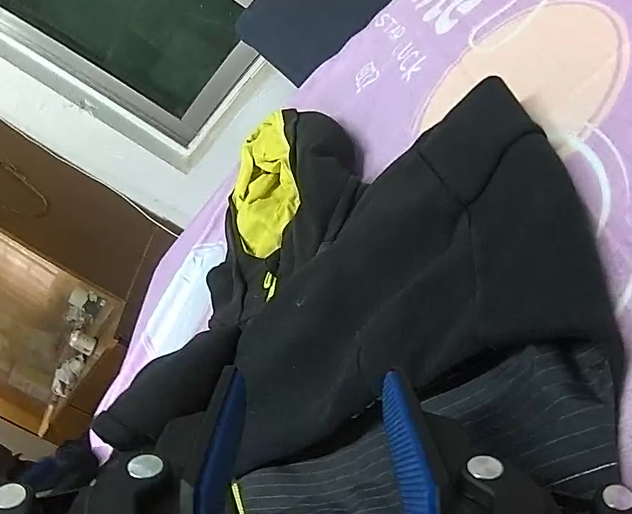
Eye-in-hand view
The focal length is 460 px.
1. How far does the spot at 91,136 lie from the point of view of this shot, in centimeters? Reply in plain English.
The camera is separated from the spot at 91,136 by 136.0 centimeters.
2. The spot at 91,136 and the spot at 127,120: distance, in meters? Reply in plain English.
The spot at 91,136 and the spot at 127,120 are 0.136 meters apart.
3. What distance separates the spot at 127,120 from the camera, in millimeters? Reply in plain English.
The z-distance from the camera to the spot at 127,120 is 1399 millimeters.
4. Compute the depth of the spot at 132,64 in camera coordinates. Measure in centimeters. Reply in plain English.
The spot at 132,64 is at a depth of 134.8 centimeters.
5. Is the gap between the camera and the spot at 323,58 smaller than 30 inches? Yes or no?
no
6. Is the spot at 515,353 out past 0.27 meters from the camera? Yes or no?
no
